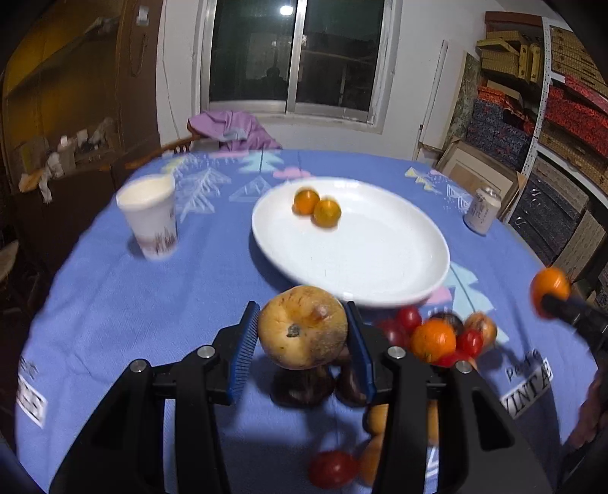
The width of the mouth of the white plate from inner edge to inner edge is 24.4 centimeters.
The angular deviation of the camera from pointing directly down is 50°.
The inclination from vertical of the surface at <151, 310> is 90°.
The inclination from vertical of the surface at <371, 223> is 86°.
